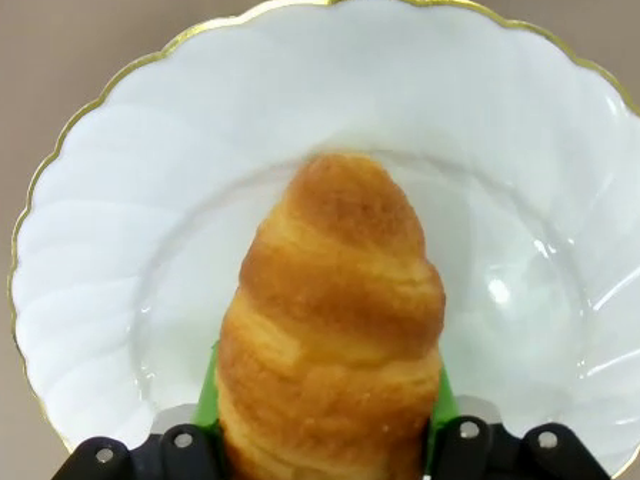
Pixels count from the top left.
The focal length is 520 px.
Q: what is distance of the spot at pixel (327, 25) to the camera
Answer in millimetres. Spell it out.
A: One hundred one millimetres.
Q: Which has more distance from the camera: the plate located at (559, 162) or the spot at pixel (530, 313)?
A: The spot at pixel (530, 313).
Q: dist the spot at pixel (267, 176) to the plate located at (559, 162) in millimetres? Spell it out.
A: Seventy millimetres.
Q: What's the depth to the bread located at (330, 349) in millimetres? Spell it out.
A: One hundred millimetres.
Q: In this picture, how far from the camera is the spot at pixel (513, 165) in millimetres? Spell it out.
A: One hundred fourteen millimetres.
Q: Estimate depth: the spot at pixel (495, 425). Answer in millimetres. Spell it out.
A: One hundred four millimetres.
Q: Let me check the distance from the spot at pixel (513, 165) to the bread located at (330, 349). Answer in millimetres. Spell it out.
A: Sixty millimetres.
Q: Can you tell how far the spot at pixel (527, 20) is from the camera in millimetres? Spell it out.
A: One hundred eleven millimetres.
